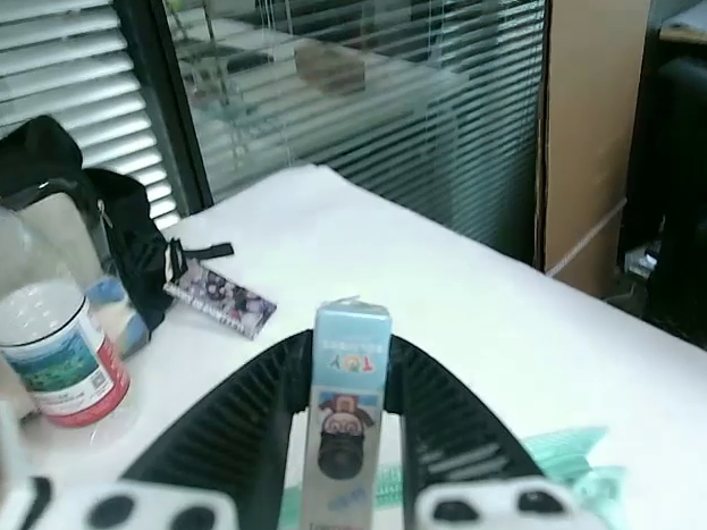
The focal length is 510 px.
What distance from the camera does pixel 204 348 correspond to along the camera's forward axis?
0.480 metres

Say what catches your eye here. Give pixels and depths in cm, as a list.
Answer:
- light-blue stationery pack [352,378]: 13.0 cm

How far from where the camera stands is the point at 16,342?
1.063ft

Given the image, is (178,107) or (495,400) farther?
(178,107)

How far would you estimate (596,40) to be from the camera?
100.9cm

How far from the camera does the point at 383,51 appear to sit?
81.2cm

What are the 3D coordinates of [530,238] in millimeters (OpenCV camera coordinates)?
(451, -67, 1294)

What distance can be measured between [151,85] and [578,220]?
37.87 inches

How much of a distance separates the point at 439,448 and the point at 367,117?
0.794 meters

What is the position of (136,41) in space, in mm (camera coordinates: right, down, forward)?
(-237, -244, 567)

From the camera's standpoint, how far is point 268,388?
0.114 meters

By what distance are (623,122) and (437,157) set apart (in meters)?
0.538

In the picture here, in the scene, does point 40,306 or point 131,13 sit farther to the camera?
point 131,13

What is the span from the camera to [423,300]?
0.508 m

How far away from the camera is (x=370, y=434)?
13.0 centimetres

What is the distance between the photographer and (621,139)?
121.4cm

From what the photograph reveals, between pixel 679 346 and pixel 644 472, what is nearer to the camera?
pixel 644 472

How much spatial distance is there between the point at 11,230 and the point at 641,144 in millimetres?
1371
